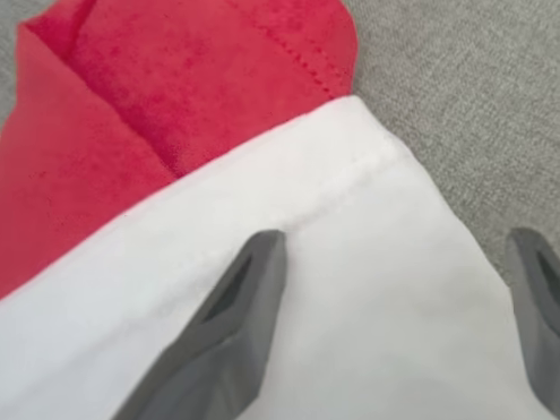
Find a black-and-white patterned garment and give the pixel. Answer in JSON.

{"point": null}

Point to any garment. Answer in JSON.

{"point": [65, 255]}

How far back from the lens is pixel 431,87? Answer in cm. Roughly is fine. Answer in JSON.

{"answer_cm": 12}

